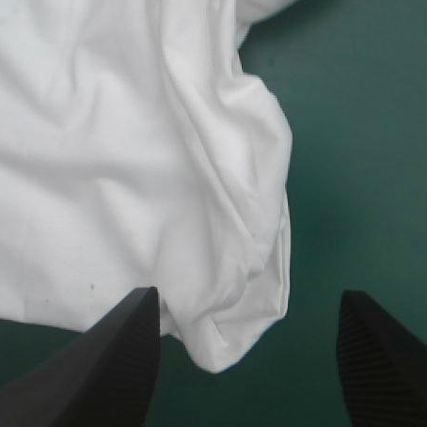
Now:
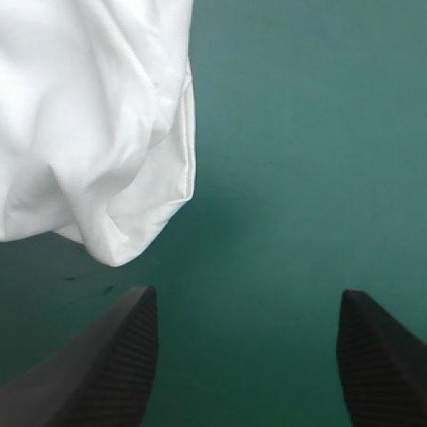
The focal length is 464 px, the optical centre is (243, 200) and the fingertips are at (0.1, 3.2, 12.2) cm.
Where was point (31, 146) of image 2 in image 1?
[154, 267]
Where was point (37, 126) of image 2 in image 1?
[159, 251]
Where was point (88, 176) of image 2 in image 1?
[193, 314]
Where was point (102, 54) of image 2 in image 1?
[211, 206]
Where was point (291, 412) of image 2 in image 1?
out of view
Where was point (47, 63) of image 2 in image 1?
[168, 202]
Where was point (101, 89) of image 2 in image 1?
[208, 232]
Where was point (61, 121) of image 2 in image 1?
[177, 253]
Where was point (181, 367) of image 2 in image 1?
out of view
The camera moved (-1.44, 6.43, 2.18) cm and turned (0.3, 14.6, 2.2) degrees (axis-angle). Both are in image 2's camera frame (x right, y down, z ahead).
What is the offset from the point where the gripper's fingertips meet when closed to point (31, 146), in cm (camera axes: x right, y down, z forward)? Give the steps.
Match in image 1: (154, 267)
Lens distortion: small
Without the rotation = (154, 267) rotated by (-0.3, -14.6, -2.2) degrees = (25, 282)
Disparity in y = 282 - 146 = 136 px
Pixels from centre = 282 - 200 = 82 px
Depth = (focal length · move down - pixels from centre · move ahead) / disparity = (464 · 6.43 - 82 · 2.18) / 136 = (2983.52 - 178.76) / 136 = 2804.76 / 136 = 20.6 cm
Right of the camera = (x - centre x) · depth / focal length = (31 - 243) · 20.6 / 464 = -9.4 cm
Down from the camera = (y - centre y) · depth / focal length = (146 - 200) · 20.6 / 464 = -2.4 cm
Offset = (right, down, depth) - fingertips = (-9.4, -2.4, 20.6) - (0.1, 3.2, 12.2) = (-9.5, -5.6, 8.4) cm
Would the fingertips close on that exact spot? no
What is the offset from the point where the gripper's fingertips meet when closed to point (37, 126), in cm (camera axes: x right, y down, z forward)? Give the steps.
Match in image 1: (159, 251)
Lens distortion: small
Without the rotation = (159, 251) rotated by (-0.3, -14.6, -2.2) degrees = (30, 264)
Disparity in y = 264 - 126 = 138 px
Pixels from centre = 264 - 200 = 64 px
Depth = (focal length · move down - pixels from centre · move ahead) / disparity = (464 · 6.43 - 64 · 2.18) / 138 = (2983.52 - 139.52) / 138 = 2844 / 138 = 20.6 cm
Right of the camera = (x - centre x) · depth / focal length = (37 - 243) · 20.6 / 464 = -9.1 cm
Down from the camera = (y - centre y) · depth / focal length = (126 - 200) · 20.6 / 464 = -3.3 cm
Offset = (right, down, depth) - fingertips = (-9.1, -3.3, 20.6) - (0.1, 3.2, 12.2) = (-9.2, -6.5, 8.4) cm
Would the fingertips close on that exact spot? no
